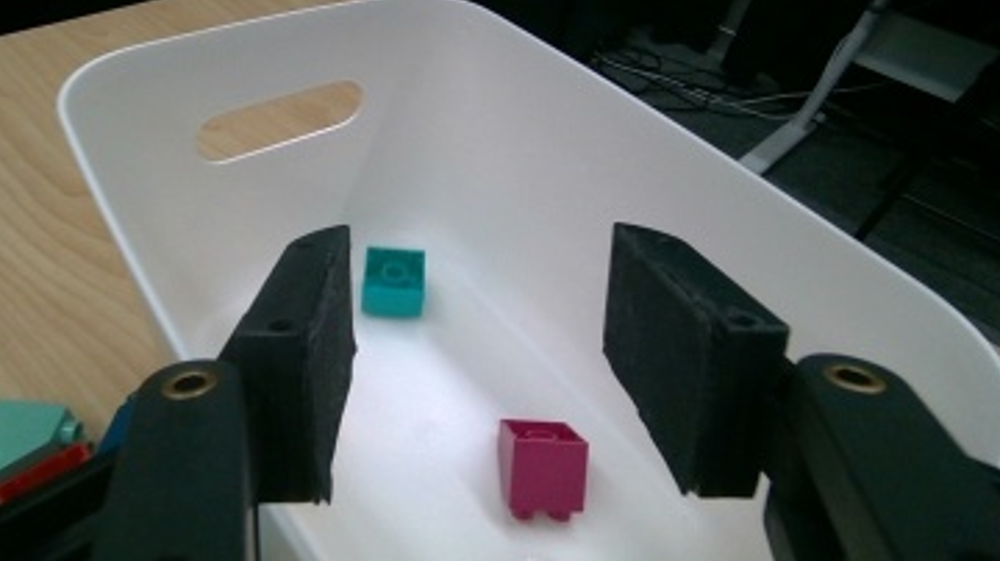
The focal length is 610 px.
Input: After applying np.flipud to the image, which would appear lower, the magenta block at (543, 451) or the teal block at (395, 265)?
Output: the teal block
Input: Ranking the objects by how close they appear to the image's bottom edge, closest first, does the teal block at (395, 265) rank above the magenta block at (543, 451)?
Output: no
